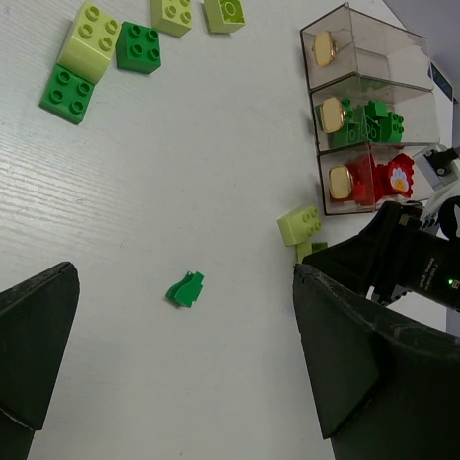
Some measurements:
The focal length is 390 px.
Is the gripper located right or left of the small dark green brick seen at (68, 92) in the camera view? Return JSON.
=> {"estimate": "right"}
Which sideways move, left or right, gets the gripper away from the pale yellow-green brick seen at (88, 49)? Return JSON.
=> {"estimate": "right"}
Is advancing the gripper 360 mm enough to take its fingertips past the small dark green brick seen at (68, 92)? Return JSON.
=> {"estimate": true}
